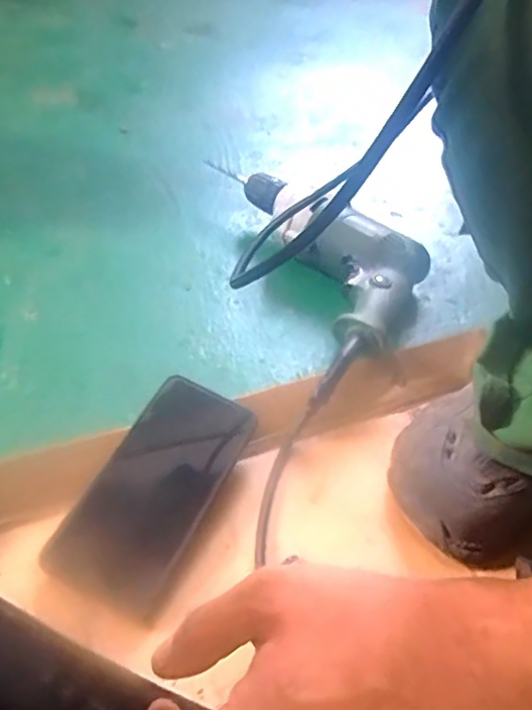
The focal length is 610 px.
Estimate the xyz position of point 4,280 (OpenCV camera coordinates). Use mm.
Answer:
(-263, -75, 618)

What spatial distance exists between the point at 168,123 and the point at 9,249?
1.242 ft

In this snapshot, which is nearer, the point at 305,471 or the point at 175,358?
the point at 305,471

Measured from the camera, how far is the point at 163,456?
0.43 m

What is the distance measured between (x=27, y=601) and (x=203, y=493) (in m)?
0.12

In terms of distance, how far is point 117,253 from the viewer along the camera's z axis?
67.0cm

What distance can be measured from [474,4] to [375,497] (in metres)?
0.35

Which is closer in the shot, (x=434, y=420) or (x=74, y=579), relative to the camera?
(x=74, y=579)

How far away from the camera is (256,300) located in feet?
2.06

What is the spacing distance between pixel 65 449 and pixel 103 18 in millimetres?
1177

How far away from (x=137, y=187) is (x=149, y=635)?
56.5cm

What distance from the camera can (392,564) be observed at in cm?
42.0

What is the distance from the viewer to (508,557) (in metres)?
0.42

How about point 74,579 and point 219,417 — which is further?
point 219,417

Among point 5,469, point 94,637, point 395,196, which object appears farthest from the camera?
point 395,196

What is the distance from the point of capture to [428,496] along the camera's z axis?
415 mm

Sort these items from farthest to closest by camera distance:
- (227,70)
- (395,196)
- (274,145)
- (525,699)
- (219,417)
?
(227,70) → (274,145) → (395,196) → (219,417) → (525,699)

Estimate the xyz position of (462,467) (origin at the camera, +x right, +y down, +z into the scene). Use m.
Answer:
(0.136, 0.078, 0.420)

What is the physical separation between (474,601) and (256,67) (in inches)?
44.05

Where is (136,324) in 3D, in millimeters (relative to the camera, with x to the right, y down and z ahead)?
(-126, -30, 595)

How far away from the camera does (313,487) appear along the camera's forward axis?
45.2 cm

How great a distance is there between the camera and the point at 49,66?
107.2cm

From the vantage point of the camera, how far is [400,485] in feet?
1.43
